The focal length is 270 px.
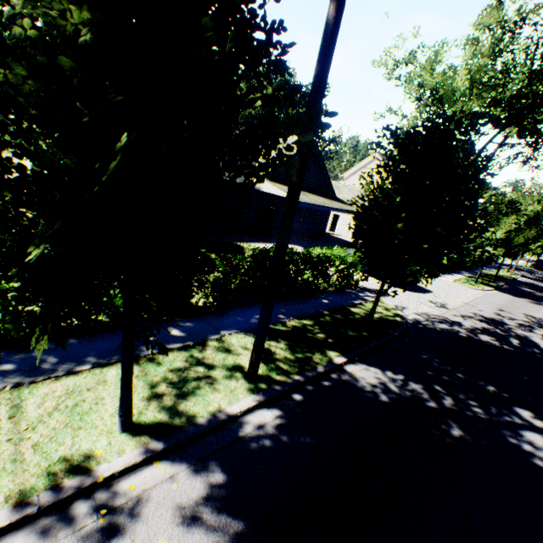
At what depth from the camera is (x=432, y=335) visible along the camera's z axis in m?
9.80

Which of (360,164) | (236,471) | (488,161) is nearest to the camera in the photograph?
(236,471)

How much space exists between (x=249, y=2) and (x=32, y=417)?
18.2 ft

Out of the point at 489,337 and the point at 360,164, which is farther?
the point at 360,164

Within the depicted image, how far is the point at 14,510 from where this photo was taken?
2889 millimetres

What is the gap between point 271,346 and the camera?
6.81 metres

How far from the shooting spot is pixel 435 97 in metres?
19.1

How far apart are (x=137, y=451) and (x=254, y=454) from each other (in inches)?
65.8

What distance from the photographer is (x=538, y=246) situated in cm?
2841

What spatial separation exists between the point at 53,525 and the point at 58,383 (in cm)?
215

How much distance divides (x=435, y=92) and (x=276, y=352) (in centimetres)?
2002

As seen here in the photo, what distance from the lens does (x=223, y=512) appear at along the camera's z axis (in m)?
3.36

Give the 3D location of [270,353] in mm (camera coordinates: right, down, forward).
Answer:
(-31, 1970, 6531)

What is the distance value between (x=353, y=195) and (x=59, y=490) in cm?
3213

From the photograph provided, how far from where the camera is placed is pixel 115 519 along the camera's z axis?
121 inches

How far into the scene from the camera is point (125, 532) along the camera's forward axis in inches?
118

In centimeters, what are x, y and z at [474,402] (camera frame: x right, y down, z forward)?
(493, 318, 659)

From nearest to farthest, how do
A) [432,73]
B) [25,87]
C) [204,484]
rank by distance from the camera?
1. [25,87]
2. [204,484]
3. [432,73]

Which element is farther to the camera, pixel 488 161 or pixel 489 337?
pixel 488 161

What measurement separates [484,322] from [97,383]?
14.9 meters

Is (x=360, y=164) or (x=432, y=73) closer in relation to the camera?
(x=432, y=73)

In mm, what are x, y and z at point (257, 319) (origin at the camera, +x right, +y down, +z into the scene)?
(-413, 1414, 8008)

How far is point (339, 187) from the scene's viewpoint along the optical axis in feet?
108
